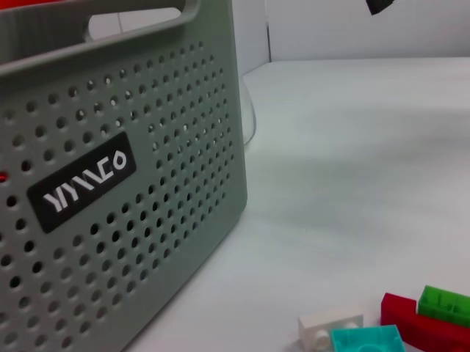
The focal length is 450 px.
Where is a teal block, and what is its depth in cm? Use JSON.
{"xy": [382, 339], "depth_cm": 21.7}
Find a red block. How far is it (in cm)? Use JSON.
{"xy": [431, 335], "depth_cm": 21.7}
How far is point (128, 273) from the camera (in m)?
0.23
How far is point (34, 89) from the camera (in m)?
0.17
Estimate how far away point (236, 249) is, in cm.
32.2
